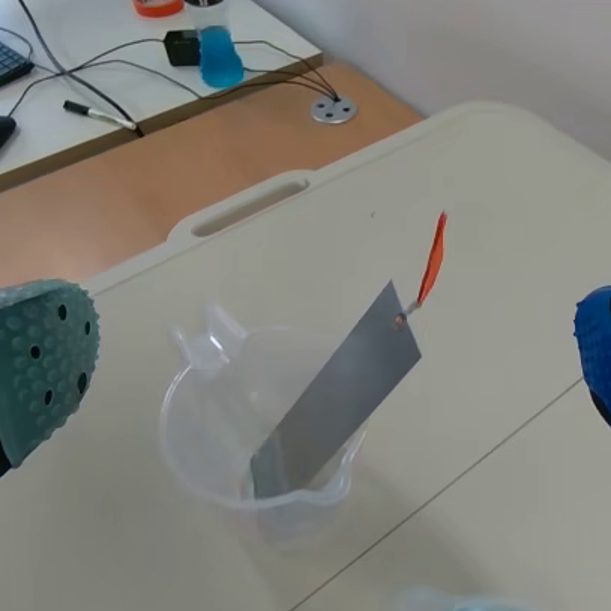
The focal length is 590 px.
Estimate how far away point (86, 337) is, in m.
0.105
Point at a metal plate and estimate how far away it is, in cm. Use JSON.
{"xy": [328, 111], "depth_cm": 92.3}
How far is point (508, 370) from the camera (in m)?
0.376
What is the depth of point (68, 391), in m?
0.101
